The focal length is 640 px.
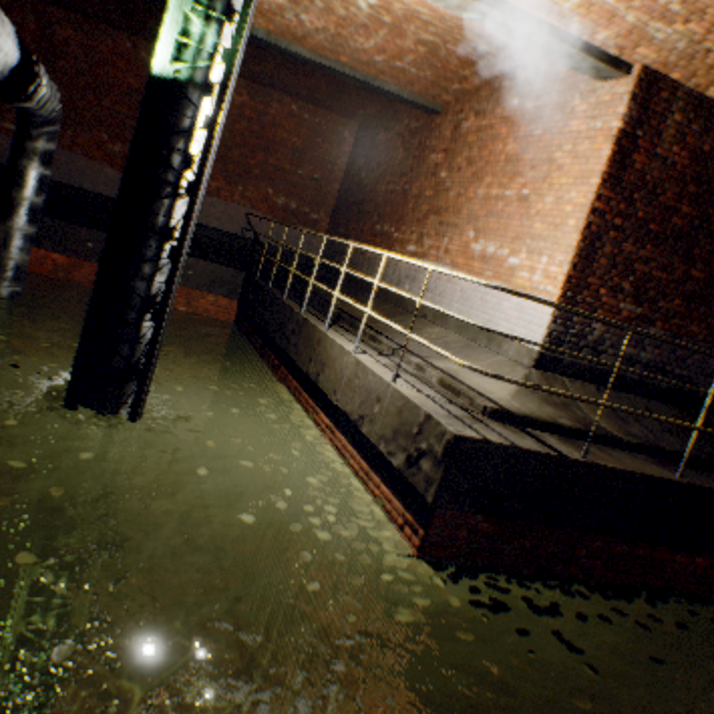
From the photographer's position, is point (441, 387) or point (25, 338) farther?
point (25, 338)

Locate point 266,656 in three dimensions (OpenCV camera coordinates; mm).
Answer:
(-1211, 3900, 8607)

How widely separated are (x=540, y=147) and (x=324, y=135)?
8.59 m

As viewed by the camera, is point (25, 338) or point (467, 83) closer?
point (467, 83)

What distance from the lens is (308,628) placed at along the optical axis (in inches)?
301

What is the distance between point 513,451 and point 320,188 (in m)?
12.6

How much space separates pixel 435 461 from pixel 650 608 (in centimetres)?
321

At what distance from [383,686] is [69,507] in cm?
371

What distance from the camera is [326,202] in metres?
17.2

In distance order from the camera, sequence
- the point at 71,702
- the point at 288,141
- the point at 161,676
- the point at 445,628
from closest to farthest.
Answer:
1. the point at 445,628
2. the point at 71,702
3. the point at 161,676
4. the point at 288,141

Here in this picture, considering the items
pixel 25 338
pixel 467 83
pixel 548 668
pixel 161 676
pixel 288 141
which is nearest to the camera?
pixel 548 668

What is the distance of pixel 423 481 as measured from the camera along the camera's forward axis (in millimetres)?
5976

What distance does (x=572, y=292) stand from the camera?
8.50 m

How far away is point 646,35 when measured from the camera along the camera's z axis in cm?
740

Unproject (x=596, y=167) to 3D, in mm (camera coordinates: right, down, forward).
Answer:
(3024, -2431, 8253)

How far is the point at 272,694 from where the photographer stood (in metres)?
8.11

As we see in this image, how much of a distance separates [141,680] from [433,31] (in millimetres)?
10152

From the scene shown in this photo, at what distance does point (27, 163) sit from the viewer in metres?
9.78

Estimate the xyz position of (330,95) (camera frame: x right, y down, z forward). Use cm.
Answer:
(-67, -650, 1558)

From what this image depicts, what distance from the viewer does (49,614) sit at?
7.01 metres

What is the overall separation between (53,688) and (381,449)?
4856 mm

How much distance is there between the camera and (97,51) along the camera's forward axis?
47.1 ft

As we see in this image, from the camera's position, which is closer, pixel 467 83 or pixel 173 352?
pixel 467 83
